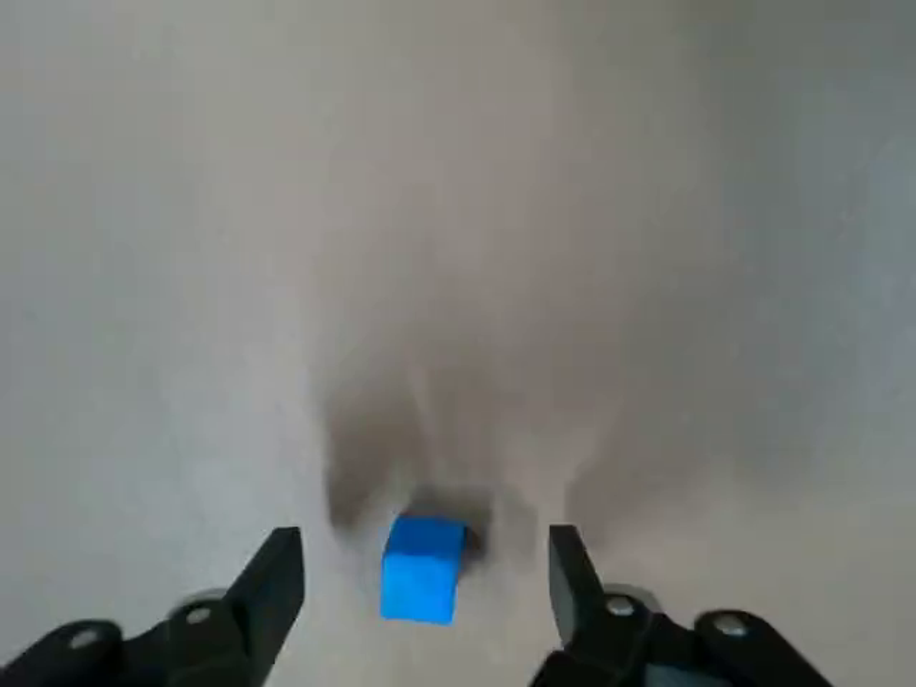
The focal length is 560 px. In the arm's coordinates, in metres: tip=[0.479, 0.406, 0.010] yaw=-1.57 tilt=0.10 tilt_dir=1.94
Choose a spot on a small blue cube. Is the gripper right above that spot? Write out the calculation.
Small blue cube: pixel (422, 570)
Going straight down, the gripper lands at: (429, 540)
Offset right in the picture ≈ 0.001 m
Offset up in the picture ≈ 0.003 m
Picture right, in the arm's axes = (cos(yaw), sin(yaw)) = (cos(-1.57), sin(-1.57)) = (0.001, -1.000)
Picture up, in the arm's axes = (-sin(yaw), cos(yaw)) = (1.000, 0.001)
Move = offset right * picture right + offset up * picture up = 0.001 * (0.001, -1.000) + 0.003 * (1.000, 0.001) = (0.003, -0.001) m
Target = tip + move = (0.479, 0.406) + (0.003, -0.001) = (0.482, 0.405) m
Distance to move = sqrt(0.003^2 + (-0.001)^2) = 0.003 m
Lined up (within 0.02 m)? 0.003 < 0.02, so yes
